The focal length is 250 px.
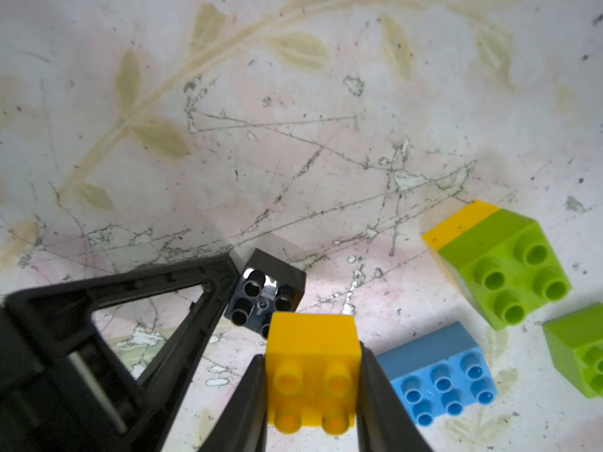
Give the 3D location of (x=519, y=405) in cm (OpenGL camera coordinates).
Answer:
(13.5, -10.4, -15.4)

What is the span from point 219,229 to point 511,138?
15.0cm

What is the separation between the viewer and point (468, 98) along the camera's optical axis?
0.113 meters

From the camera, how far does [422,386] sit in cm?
13.2

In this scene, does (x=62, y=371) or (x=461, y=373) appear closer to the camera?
(x=62, y=371)

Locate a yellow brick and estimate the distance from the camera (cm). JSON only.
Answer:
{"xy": [314, 375], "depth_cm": 8.3}

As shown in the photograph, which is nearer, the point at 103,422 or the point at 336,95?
the point at 103,422

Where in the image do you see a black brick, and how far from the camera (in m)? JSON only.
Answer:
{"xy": [264, 290], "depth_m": 0.127}

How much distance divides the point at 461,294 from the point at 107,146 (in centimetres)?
20.0

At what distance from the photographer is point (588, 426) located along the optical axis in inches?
6.08

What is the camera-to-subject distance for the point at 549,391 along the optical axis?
15.0 centimetres

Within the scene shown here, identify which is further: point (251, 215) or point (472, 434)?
point (472, 434)

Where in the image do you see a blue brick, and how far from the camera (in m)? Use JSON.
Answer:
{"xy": [437, 372], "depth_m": 0.128}

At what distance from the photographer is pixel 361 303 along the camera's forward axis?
0.143m

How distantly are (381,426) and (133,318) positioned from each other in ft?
0.500

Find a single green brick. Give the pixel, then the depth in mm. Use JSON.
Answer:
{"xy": [600, 350], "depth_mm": 120}

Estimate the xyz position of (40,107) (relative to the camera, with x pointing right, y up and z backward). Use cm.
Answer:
(-12.9, 5.5, -12.8)

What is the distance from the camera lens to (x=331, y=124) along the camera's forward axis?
0.121m

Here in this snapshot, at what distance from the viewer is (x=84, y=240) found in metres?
0.146

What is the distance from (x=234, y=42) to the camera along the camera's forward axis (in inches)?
4.52
